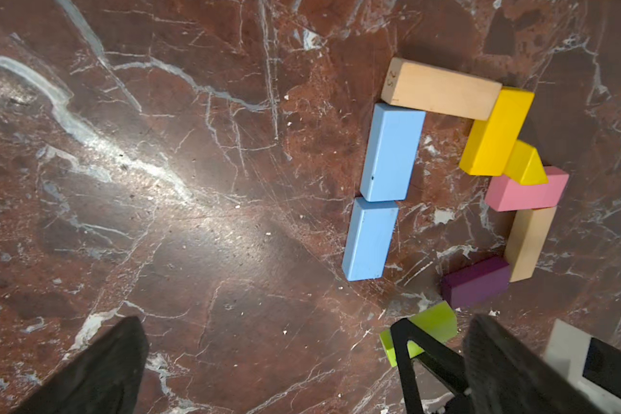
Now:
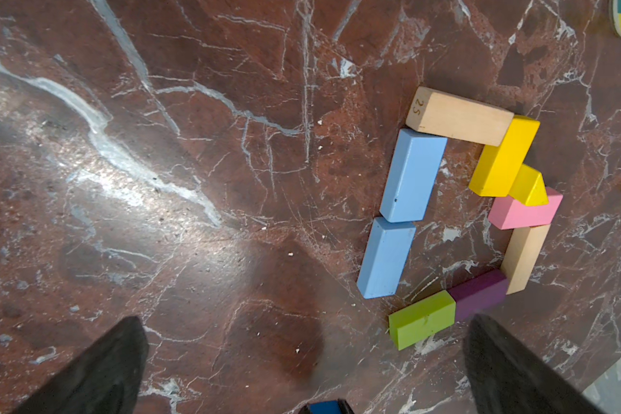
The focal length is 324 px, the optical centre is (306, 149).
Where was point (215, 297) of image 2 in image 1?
[194, 275]
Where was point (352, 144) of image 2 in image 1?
[324, 120]
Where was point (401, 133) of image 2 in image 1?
[376, 107]
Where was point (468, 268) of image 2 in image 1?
[466, 253]
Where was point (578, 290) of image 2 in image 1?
[599, 281]
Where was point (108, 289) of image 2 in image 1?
[87, 264]
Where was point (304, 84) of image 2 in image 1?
[266, 57]
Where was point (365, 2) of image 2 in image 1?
out of view
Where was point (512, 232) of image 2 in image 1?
[514, 215]
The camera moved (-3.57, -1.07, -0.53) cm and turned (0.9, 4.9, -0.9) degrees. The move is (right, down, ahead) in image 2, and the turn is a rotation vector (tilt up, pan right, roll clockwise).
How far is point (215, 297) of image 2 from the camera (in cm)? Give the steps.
Match in image 1: (194, 275)
Lens distortion: small, but non-square pixels can throw off triangulation
Estimated depth ≈ 22.0 cm
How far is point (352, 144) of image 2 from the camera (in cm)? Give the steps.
Match in image 1: (324, 120)
Lens distortion: small
Without the rotation = (324, 120) rotated by (-0.9, -4.9, 0.9) degrees = (297, 125)
Parallax in x = 297 - 352 = -55 px
Pixels from centre = 297 - 306 = -9 px
Depth = (focal length * move right - pixels from centre * move ahead) / parallax = (324 * (-3.57) - (-9) * (-0.53)) / (-55) = (-1156.68 - 4.77) / (-55) = -1161.45 / (-55) = 21.1 cm
